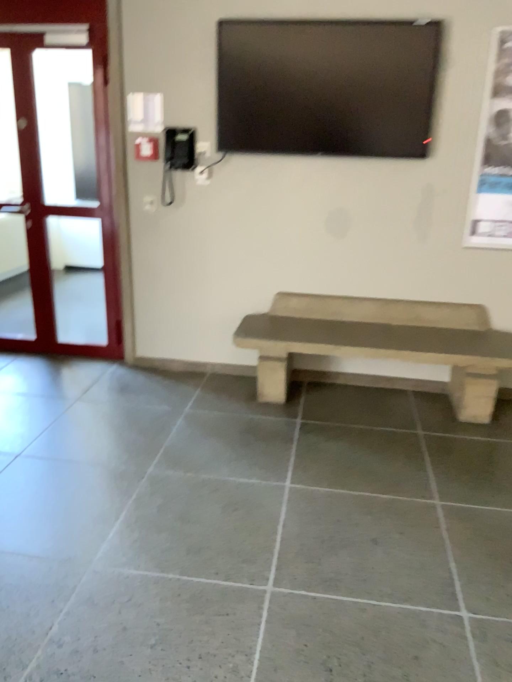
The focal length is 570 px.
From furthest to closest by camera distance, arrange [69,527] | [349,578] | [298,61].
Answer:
1. [298,61]
2. [69,527]
3. [349,578]

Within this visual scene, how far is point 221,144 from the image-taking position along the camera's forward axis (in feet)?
11.6

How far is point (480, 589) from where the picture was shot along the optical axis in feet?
6.93

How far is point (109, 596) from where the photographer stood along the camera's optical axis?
79.7 inches

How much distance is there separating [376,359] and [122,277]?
1825mm

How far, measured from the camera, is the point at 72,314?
4.86 metres

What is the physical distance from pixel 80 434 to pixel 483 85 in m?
2.98

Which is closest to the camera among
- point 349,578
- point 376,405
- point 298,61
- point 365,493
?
point 349,578

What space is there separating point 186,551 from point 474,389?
6.23 ft

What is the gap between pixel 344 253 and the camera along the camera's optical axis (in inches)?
144

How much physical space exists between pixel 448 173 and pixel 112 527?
2.69 metres

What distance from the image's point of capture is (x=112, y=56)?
3.53 m

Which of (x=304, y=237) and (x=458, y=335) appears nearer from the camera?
(x=458, y=335)

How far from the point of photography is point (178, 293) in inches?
155

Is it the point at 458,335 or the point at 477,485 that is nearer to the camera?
the point at 477,485

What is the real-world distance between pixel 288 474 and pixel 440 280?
1.65 metres

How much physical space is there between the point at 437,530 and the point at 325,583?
0.60 metres

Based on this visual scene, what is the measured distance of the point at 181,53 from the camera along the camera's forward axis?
344 cm

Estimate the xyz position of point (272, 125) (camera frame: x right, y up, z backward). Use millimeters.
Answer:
(103, 1254, -3439)

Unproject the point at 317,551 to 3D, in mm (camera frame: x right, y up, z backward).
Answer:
(248, -868, -2275)

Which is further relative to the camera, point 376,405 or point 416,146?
point 376,405

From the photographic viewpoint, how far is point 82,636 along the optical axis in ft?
6.08

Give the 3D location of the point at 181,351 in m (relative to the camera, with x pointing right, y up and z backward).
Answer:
(-0.52, -0.13, -4.05)
